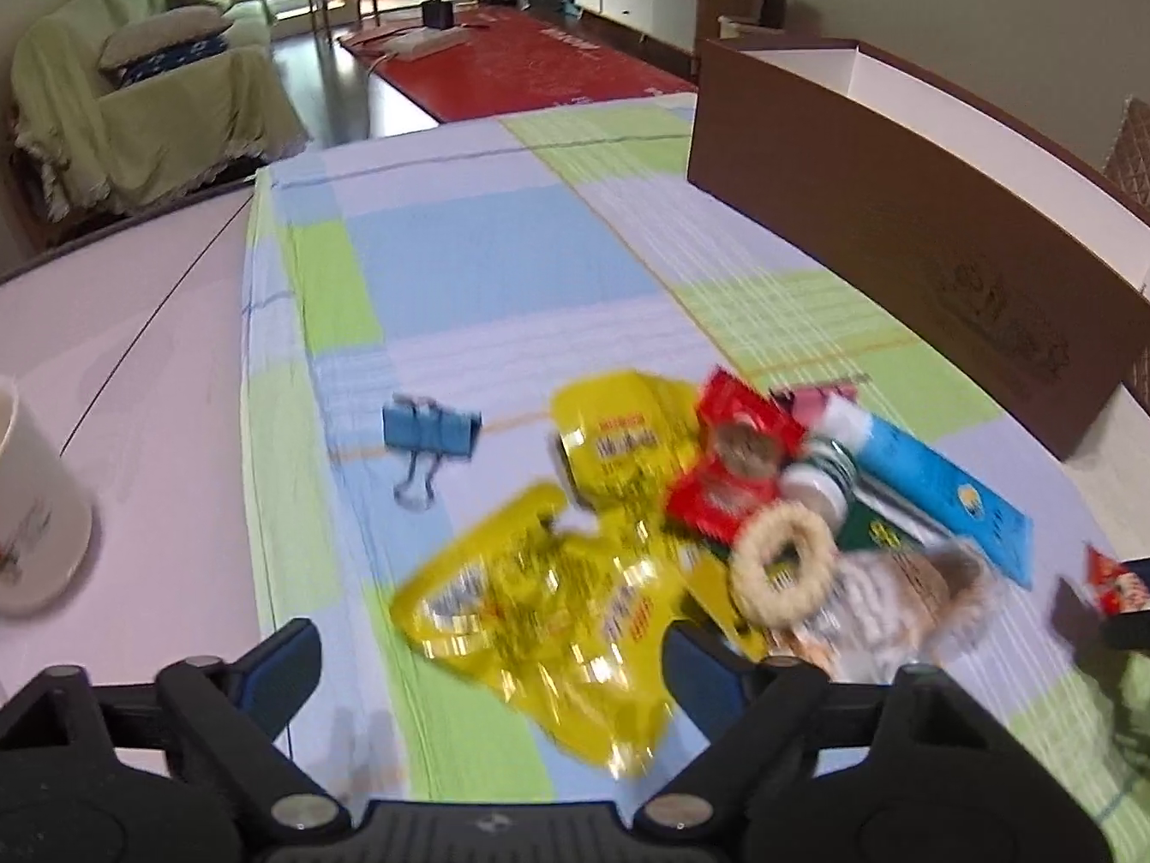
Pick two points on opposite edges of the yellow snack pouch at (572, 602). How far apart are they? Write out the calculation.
True span ≈ 7.4 cm
Edges: (506, 702), (614, 540)
Span in pixels = sqrt((614 - 506)^2 + (702 - 540)^2) = 195 px
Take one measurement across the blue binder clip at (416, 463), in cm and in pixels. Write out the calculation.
True span ≈ 4.7 cm
Edges: (403, 507), (436, 403)
Span in pixels = sqrt((436 - 403)^2 + (507 - 403)^2) = 109 px
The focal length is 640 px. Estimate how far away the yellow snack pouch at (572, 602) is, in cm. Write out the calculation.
Distance = focal length * true span / span in pixels = 640 * 7.4 / 195 = 24.3 cm
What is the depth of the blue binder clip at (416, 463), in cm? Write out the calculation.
Distance = focal length * true span / span in pixels = 640 * 4.7 / 109 = 27.6 cm
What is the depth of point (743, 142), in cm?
37.6
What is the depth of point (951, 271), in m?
0.289
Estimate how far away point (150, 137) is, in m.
1.521
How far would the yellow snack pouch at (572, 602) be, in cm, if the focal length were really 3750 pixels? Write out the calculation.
Distance = focal length * true span / span in pixels = 3750 * 7.4 / 195 = 142.3 cm
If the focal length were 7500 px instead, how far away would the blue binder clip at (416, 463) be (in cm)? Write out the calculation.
Distance = focal length * true span / span in pixels = 7500 * 4.7 / 109 = 323.4 cm
